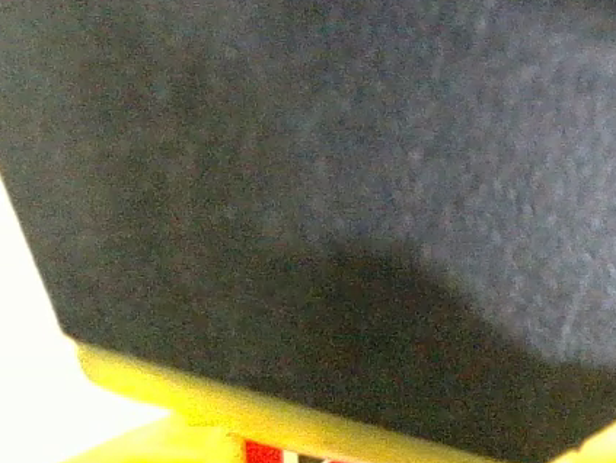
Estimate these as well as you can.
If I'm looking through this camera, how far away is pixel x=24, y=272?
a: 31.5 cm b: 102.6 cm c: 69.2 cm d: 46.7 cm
a
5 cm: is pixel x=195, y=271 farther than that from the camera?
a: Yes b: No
b
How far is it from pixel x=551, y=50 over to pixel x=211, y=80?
1.6 cm
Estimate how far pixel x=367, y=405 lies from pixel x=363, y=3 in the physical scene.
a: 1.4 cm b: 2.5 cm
b
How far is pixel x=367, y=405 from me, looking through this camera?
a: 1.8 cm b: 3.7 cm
b
